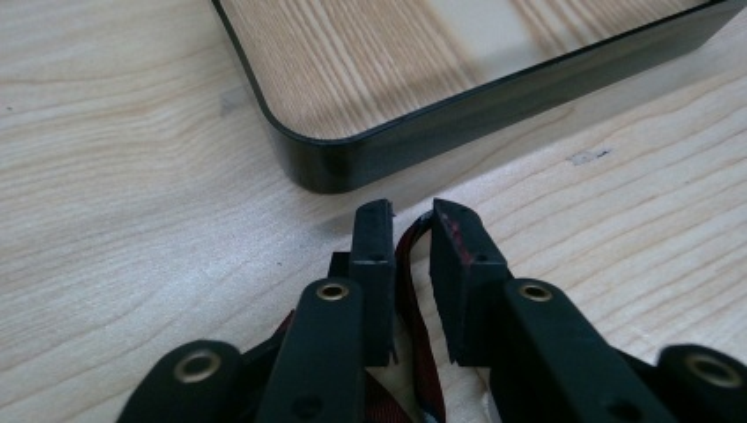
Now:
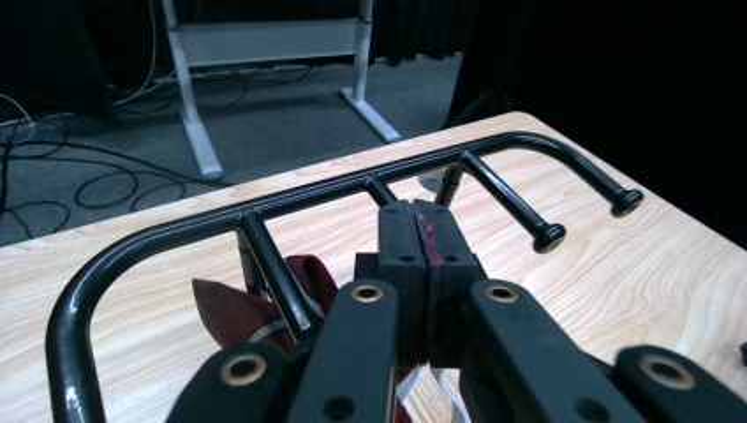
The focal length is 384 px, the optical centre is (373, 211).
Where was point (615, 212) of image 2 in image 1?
moved
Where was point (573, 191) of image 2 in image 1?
out of view
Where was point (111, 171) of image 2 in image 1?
out of view
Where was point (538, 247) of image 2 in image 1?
moved
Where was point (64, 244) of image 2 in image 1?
out of view
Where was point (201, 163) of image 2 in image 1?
out of view
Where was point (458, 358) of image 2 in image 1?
on the gripper
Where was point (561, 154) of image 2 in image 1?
out of view
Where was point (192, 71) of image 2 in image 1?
out of view
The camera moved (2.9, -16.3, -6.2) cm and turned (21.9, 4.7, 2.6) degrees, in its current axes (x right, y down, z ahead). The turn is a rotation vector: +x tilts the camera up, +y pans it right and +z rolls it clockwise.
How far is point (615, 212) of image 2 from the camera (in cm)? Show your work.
In image 1: it moved, so can't triangulate
Depth by eye: about 15.1 cm
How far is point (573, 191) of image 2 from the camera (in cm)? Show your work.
In image 1: out of view, so can't triangulate
Depth by eye: about 46.5 cm
